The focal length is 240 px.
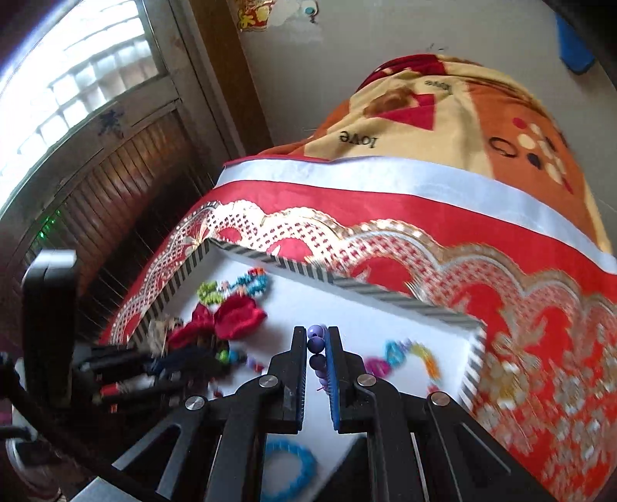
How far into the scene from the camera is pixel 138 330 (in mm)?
226

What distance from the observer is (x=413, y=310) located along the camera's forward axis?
196mm

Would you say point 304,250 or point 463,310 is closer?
point 463,310

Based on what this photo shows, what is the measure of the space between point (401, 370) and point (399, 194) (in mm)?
185

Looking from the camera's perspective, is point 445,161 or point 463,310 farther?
point 445,161

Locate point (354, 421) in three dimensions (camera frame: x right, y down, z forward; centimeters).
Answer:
(1.3, 4.5, 6.2)

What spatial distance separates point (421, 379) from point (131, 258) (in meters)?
0.567

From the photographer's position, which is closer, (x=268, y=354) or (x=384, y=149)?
(x=268, y=354)

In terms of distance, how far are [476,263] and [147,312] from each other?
0.372 meters

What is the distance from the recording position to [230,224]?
12.88 inches

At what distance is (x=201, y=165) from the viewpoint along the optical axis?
522mm

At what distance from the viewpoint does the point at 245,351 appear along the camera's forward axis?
8.82 inches

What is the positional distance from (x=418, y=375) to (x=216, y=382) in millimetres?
191

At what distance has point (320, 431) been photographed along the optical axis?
16.7 centimetres

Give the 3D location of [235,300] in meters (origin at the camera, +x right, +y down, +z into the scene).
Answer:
(-0.079, 0.029, 0.243)

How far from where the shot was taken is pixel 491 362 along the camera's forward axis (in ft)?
0.541

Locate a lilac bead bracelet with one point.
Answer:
(316, 343)

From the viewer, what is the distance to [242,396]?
6.7cm
